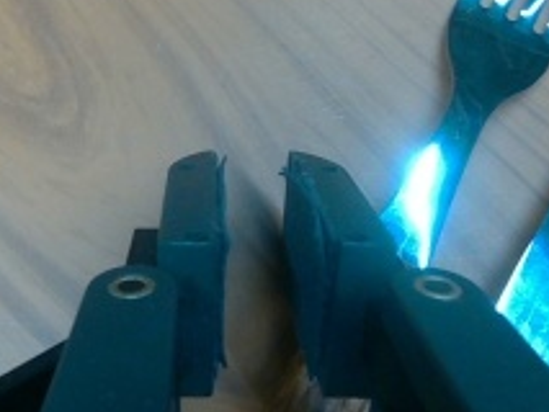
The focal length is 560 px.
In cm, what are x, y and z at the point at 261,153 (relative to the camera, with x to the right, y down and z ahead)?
(-0.3, -1.1, 11.7)

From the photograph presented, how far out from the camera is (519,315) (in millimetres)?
108

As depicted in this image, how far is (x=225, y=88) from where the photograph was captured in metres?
0.120

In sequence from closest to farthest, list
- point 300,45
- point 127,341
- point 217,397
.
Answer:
1. point 127,341
2. point 217,397
3. point 300,45

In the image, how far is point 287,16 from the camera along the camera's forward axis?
0.414ft

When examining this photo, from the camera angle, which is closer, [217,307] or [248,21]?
[217,307]

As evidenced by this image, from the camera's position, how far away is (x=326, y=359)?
79mm

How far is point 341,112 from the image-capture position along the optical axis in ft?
0.398

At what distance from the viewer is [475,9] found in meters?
0.131

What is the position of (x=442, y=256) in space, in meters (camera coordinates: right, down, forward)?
(0.033, 0.010, 0.115)

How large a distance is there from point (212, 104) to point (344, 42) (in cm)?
3.3

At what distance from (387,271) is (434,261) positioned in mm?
43

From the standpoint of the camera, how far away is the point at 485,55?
12.8cm

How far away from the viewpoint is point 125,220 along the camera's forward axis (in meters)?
0.109

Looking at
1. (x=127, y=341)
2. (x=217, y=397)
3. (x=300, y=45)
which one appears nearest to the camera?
(x=127, y=341)

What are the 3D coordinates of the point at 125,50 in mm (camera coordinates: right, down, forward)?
(-33, -34, 120)

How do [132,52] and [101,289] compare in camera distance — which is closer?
[101,289]

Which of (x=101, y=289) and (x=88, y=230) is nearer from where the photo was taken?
(x=101, y=289)

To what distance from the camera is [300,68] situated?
0.404 feet

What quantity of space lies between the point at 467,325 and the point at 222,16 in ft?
0.287

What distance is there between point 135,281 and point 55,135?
5.7cm
